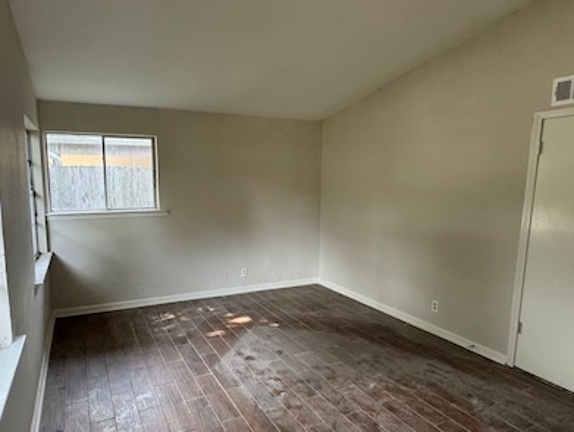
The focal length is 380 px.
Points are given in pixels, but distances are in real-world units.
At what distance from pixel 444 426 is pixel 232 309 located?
2626 mm

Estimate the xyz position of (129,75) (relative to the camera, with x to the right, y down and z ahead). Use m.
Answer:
(-1.45, -1.27, 3.42)

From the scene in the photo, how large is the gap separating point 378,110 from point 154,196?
2811 mm

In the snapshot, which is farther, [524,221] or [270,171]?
[270,171]

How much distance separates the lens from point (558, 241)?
9.96 feet

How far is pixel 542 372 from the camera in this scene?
3135mm

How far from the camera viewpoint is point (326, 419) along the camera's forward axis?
2.46m

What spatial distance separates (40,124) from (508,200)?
449cm

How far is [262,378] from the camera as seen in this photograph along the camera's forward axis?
2933 millimetres

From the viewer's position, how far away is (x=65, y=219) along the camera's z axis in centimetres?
397

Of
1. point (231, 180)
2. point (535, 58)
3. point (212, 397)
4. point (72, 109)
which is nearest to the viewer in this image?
point (212, 397)

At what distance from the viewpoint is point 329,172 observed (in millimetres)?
5455

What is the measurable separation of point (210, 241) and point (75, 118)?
2.10m

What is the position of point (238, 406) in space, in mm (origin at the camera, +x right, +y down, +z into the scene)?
(-345, 1314, 2548)

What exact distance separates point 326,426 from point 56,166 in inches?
145

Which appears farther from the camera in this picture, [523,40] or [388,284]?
[388,284]

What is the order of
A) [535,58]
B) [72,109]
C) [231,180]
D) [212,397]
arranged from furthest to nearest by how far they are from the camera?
1. [231,180]
2. [72,109]
3. [535,58]
4. [212,397]

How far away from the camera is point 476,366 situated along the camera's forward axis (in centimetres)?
329

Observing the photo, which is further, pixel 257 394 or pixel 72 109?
pixel 72 109

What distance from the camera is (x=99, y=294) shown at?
4202 mm

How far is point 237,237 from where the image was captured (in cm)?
508

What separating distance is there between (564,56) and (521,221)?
47.6 inches

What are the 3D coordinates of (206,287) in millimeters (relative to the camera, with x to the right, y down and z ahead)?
(-1088, 950, 4907)
